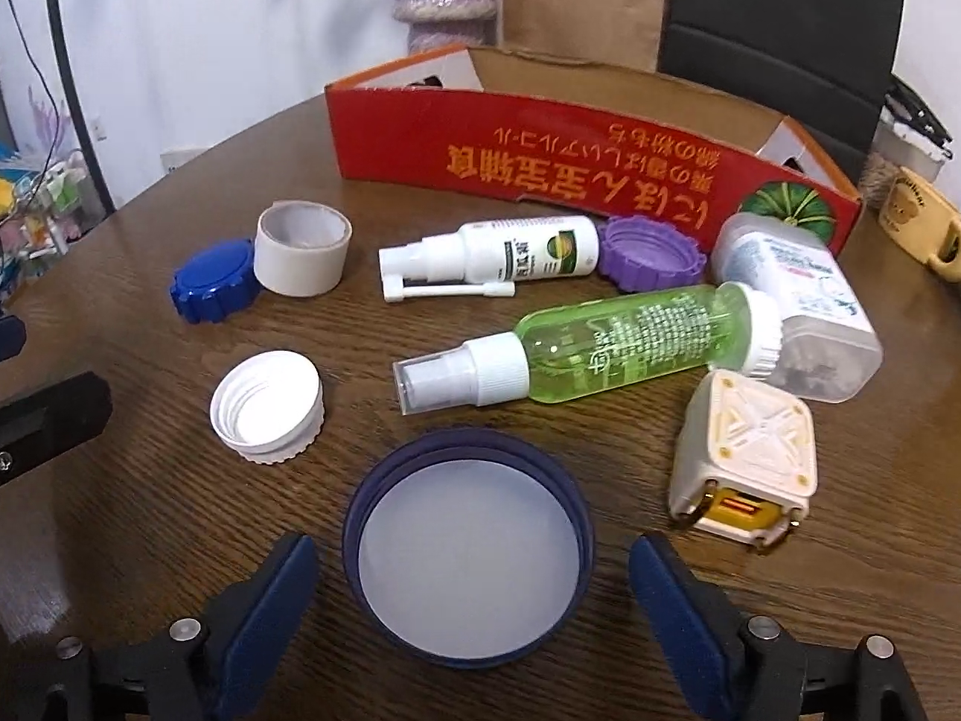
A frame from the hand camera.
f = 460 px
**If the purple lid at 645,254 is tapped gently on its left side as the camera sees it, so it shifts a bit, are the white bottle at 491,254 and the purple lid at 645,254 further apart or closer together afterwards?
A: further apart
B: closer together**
A

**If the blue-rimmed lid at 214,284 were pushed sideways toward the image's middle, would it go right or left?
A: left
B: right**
B

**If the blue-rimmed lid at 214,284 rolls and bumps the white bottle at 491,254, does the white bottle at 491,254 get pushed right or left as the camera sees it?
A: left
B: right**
B

